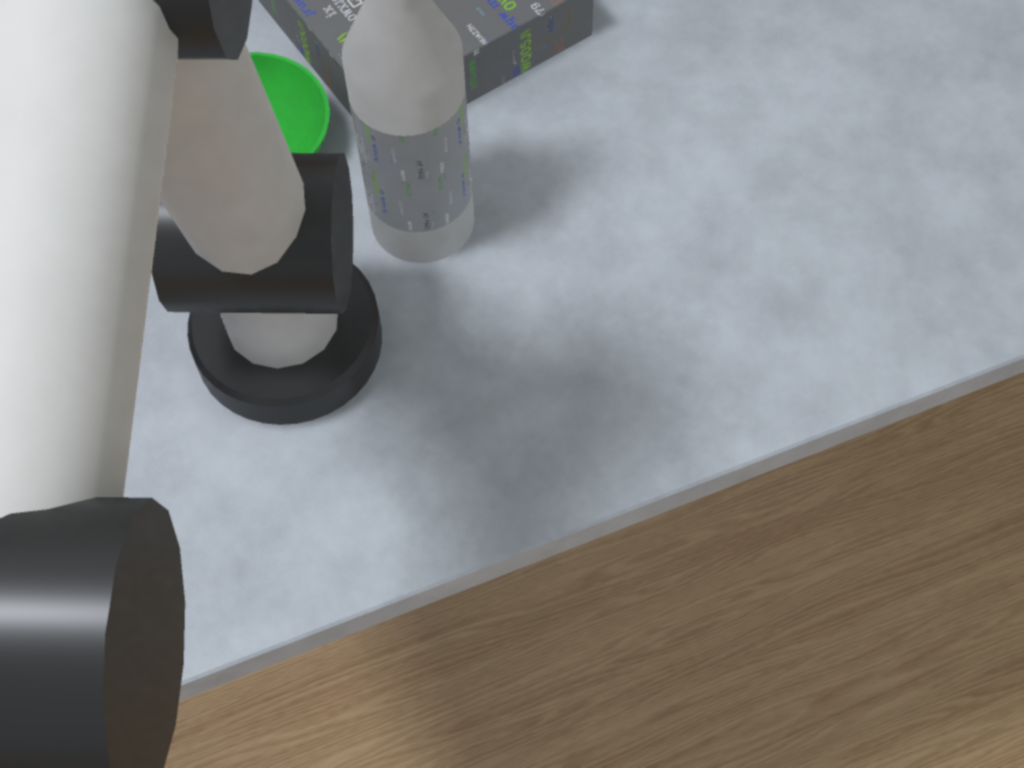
What's the range from the camera to the point at (x=938, y=321)?
[A] 88.0 inches
[B] 41.5 inches
-> B
Which would the camera see as farther away: the point at (x=236, y=407) or the point at (x=747, y=666)?
[A] the point at (x=747, y=666)
[B] the point at (x=236, y=407)
-> A
Find the distance between the point at (x=477, y=759) and the point at (x=236, y=407).
[A] 11.4 inches
[B] 33.4 inches
[C] 16.3 inches
[D] 23.3 inches
-> B
the camera and the point at (x=470, y=96) less than 20 inches apart?
[A] No
[B] Yes
-> A
